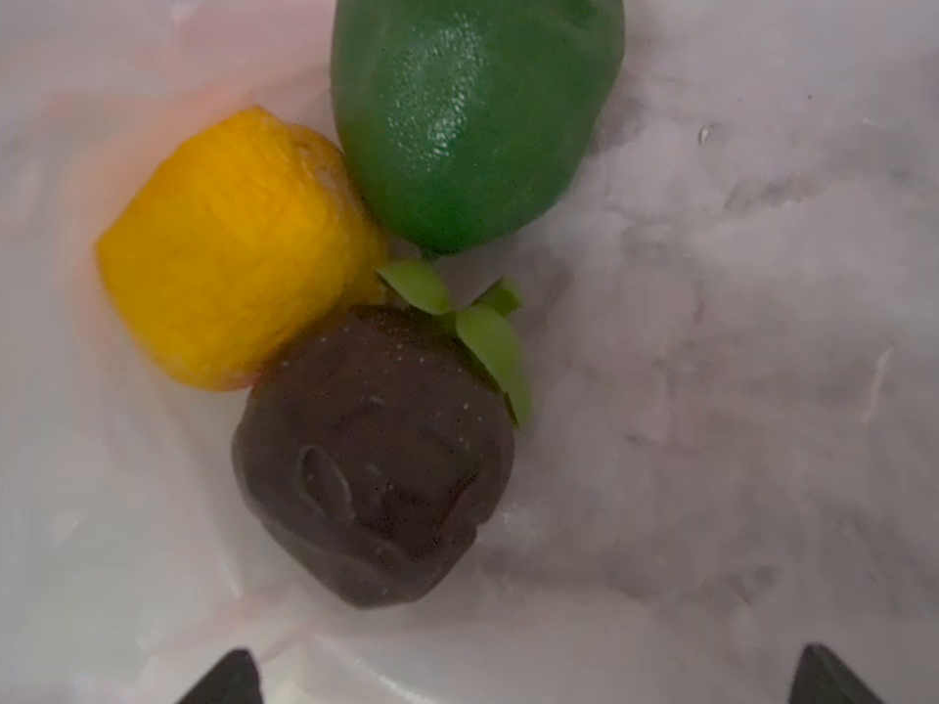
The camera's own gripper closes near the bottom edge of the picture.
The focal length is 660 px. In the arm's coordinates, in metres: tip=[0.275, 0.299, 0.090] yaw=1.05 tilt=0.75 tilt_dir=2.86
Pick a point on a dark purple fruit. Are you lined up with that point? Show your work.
Dark purple fruit: at (376, 437)
Where the gripper would land if lowered straight down: (582, 604)
Error right in the image ≈ -0.035 m
Error up in the image ≈ 0.035 m
Image right, in the arm's axes = (cos(yaw), sin(yaw)) = (cos(1.05), sin(1.05)) = (0.498, 0.867)
Image up, in the arm's axes = (-sin(yaw), cos(yaw)) = (-0.867, 0.498)
Move = error right × image right + error up × image up = -0.035 × (0.498, 0.867) + 0.035 × (-0.867, 0.498) = (-0.048, -0.013) m
New position = tip + move = (0.275, 0.299) + (-0.048, -0.013) = (0.227, 0.286) m
Length of the move = √((-0.048)² + (-0.013)²) = 0.050 m
Lined up (within 0.02 m)? 0.050 ≥ 0.02, so no
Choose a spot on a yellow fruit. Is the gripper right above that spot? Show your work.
Yellow fruit: at (245, 245)
Where the gripper would land if lowered straight down: (582, 604)
Error right in the image ≈ -0.065 m
Error up in the image ≈ 0.072 m
Image right, in the arm's axes = (cos(yaw), sin(yaw)) = (cos(1.05), sin(1.05)) = (0.498, 0.867)
Image up, in the arm's axes = (-sin(yaw), cos(yaw)) = (-0.867, 0.498)
Move = error right × image right + error up × image up = -0.065 × (0.498, 0.867) + 0.072 × (-0.867, 0.498) = (-0.095, -0.020) m
New position = tip + move = (0.275, 0.299) + (-0.095, -0.020) = (0.180, 0.279) m
Length of the move = √((-0.095)² + (-0.020)²) = 0.097 m
Lined up (within 0.02 m)? 0.097 ≥ 0.02, so no
